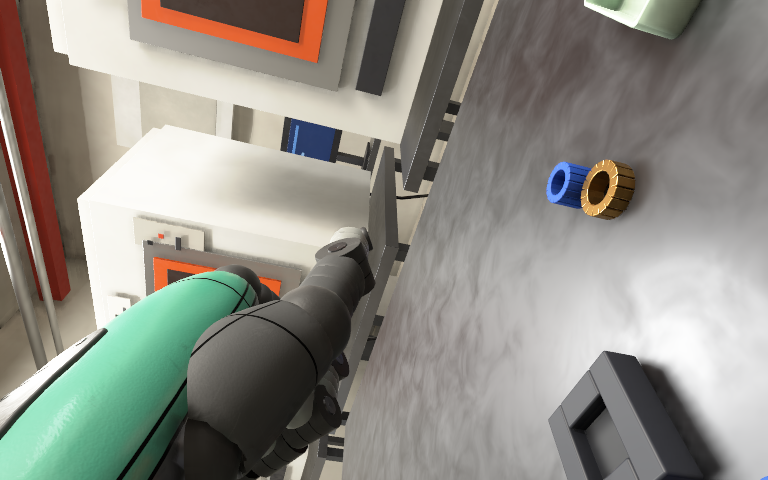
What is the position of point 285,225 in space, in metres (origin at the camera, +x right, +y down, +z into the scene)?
(-0.381, -0.056, 1.761)

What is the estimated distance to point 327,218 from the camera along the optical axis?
1872 mm

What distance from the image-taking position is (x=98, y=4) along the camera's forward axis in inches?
48.56

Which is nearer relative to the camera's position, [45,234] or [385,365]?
[385,365]

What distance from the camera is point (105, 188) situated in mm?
1664

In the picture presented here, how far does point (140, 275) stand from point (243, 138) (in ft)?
10.409

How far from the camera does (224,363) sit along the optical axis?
0.095 m

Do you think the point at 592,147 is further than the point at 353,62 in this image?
No

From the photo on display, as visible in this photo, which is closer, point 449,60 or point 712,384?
point 712,384

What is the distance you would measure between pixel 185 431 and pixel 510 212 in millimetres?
492

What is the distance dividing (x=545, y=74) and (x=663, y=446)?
409mm

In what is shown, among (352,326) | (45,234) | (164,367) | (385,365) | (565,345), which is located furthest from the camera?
(45,234)

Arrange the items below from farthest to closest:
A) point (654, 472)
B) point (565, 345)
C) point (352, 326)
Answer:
point (352, 326)
point (565, 345)
point (654, 472)

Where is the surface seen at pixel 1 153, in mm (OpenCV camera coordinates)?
(-3464, -783, 4124)

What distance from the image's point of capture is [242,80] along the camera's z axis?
1352 mm

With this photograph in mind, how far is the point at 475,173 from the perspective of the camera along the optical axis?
69.3 cm

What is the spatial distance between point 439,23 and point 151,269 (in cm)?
137.4

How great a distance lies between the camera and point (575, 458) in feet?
0.971

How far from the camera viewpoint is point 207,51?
4.233 feet

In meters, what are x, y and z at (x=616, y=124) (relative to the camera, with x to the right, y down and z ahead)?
(0.187, -0.093, 0.367)

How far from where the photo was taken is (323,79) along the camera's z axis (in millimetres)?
1337

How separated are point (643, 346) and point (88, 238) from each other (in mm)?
1910

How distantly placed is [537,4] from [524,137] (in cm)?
18.9
